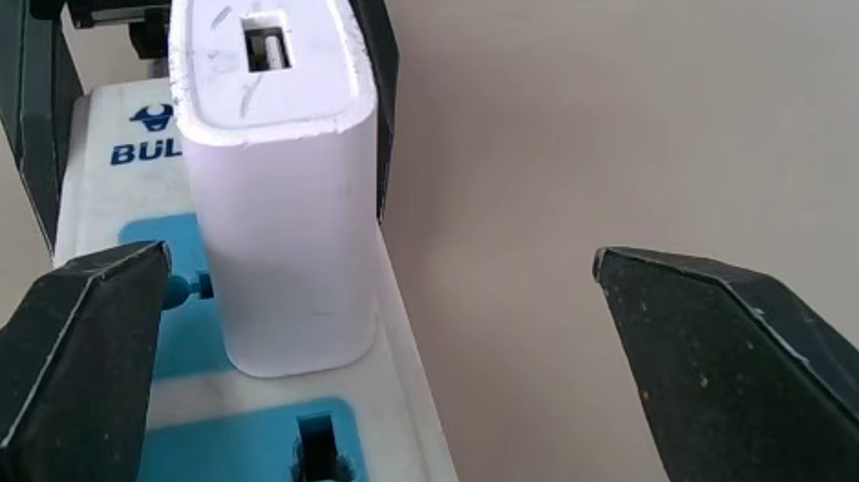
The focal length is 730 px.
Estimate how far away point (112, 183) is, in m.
0.139
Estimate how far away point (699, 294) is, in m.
0.079
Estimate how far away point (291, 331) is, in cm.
10.2
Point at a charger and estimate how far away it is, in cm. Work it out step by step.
Location: (284, 178)
Edges: (188, 185), (375, 154)
Span in the image = √((375 - 188)² + (185 - 154)²) = 190 px
Actual span ≈ 2.4 cm
Distance = focal length × actual span / span in the image = 730 × 2.4 / 190 = 9.2 cm
